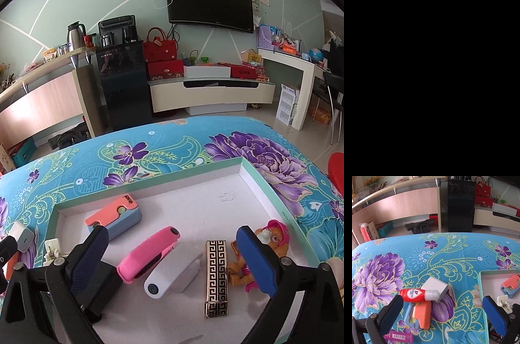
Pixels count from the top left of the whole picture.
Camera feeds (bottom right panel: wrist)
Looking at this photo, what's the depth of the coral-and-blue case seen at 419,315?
14 cm

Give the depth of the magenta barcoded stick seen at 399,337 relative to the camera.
12 cm

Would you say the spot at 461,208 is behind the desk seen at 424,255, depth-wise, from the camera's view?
yes

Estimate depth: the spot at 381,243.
36 cm

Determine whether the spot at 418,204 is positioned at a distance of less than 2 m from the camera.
yes

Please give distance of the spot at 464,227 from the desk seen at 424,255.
106 cm

